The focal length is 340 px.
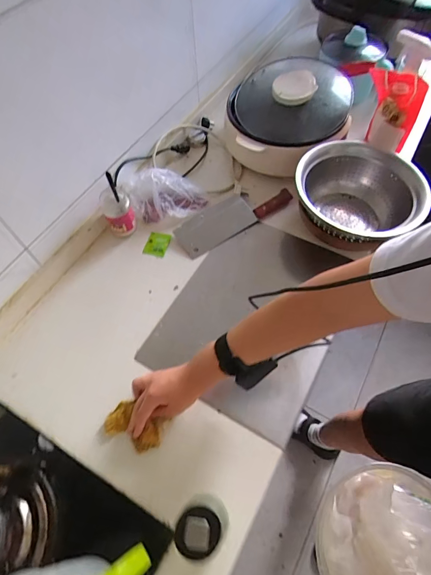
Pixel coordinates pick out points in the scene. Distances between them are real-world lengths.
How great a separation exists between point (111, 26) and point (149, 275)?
502 millimetres

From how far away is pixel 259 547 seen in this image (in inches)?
40.98

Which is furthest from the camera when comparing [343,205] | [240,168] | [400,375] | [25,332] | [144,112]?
[400,375]

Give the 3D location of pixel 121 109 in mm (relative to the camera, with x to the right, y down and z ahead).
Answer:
(-262, -494, 941)

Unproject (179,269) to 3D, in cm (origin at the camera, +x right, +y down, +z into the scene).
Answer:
(-7.4, -3.7, 70.3)

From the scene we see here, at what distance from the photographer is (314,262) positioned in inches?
28.07

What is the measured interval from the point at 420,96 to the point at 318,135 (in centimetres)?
20.9

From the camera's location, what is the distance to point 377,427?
23.79 inches

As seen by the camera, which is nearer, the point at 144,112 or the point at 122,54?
the point at 122,54

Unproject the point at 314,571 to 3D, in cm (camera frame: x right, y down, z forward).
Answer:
(29.6, 84.8, 101.4)

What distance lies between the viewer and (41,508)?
1.627 feet

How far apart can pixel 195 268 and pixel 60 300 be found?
27.5 cm

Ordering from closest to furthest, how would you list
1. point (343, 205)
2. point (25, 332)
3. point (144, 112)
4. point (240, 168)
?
point (25, 332) < point (343, 205) < point (240, 168) < point (144, 112)

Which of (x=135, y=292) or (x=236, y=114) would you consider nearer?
(x=135, y=292)

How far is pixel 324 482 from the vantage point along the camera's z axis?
3.701ft

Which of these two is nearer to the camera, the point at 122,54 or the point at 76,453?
the point at 76,453

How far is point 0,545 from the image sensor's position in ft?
1.471

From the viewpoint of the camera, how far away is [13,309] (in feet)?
2.088

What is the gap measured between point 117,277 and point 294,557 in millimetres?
1012

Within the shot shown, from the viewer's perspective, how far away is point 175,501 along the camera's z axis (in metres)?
0.511

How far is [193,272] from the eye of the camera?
694 mm

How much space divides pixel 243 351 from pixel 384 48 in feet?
2.628

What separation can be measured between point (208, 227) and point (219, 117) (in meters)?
0.361
